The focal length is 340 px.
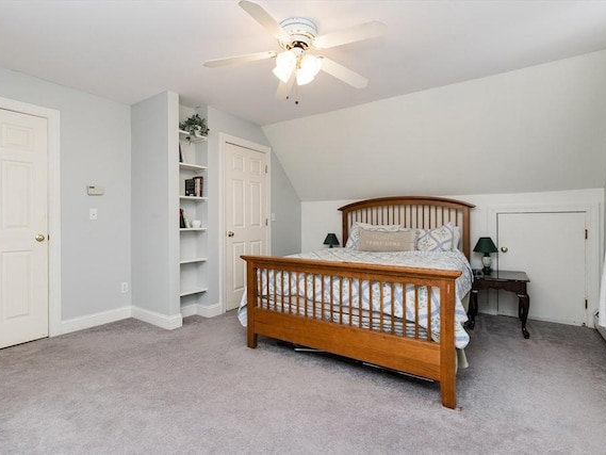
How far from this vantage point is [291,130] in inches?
170

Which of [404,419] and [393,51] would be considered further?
[393,51]

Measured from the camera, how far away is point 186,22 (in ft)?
7.00

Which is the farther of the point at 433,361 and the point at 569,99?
the point at 569,99

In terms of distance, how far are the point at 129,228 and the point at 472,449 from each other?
3563 millimetres

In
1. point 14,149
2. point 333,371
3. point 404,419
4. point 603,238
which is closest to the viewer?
point 404,419

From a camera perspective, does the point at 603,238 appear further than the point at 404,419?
Yes

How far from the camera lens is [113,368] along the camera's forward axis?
7.91ft

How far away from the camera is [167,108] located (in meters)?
3.28

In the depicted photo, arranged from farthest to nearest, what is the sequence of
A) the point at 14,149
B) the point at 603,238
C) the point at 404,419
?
the point at 603,238
the point at 14,149
the point at 404,419

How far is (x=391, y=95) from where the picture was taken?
3424 millimetres

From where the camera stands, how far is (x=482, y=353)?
2743 millimetres

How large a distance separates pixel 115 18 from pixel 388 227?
331 centimetres

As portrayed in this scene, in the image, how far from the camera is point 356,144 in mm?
4141

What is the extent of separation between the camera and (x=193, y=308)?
3.84 metres

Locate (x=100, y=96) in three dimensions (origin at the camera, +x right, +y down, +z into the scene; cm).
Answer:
(-207, -134, 338)

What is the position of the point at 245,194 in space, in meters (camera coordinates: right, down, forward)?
(-0.73, -0.42, 4.22)

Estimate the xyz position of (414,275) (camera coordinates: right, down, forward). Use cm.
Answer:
(67, 29, 203)

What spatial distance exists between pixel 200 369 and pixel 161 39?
2.36 m

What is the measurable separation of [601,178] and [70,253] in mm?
5244

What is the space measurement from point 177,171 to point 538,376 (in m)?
3.44

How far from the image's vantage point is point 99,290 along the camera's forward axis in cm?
341

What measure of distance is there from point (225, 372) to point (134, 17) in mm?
2401
